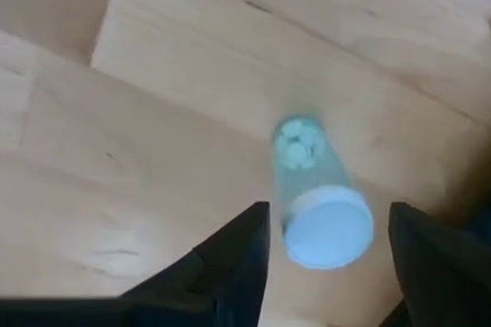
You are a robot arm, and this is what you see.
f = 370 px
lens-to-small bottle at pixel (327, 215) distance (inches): 4
